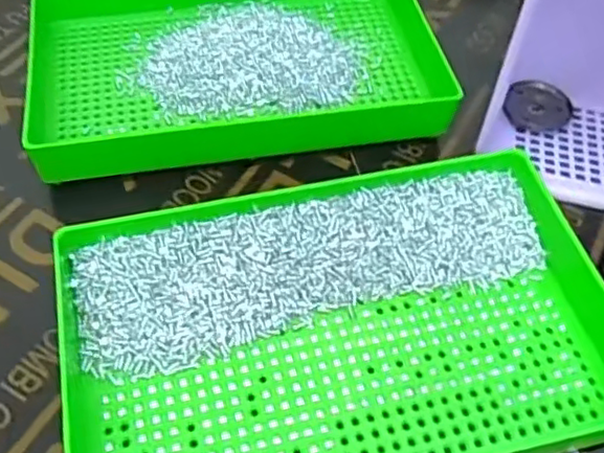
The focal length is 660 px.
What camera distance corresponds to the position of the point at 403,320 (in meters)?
0.319

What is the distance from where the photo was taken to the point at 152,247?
31.7cm

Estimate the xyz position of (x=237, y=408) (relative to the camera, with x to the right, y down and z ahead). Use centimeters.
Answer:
(-2.9, 8.0, 29.1)

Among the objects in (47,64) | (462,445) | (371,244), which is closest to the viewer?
(462,445)

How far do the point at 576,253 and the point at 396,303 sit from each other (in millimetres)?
88

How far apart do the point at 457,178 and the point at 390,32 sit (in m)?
0.145

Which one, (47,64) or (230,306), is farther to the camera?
(47,64)

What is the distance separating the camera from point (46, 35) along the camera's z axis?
1.396ft

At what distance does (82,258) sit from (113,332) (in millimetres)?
40

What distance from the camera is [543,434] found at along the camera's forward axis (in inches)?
11.46

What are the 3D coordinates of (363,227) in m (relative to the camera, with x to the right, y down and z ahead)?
(0.031, 0.000, 0.332)

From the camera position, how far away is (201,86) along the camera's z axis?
39.6cm

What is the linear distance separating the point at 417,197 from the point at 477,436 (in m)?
0.119

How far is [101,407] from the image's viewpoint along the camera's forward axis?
0.942 ft

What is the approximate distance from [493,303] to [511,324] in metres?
0.013

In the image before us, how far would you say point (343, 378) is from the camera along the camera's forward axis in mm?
301

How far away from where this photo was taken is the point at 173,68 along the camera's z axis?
403 millimetres

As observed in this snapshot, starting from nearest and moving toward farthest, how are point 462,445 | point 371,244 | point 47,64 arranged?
point 462,445 → point 371,244 → point 47,64

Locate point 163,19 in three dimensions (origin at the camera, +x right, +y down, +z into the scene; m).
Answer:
(-0.094, -0.141, 0.442)

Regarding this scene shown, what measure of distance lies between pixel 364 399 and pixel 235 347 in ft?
0.208

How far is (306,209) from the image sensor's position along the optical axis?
0.332 meters

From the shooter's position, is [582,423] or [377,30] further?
[377,30]

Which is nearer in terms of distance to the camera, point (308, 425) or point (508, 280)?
point (308, 425)
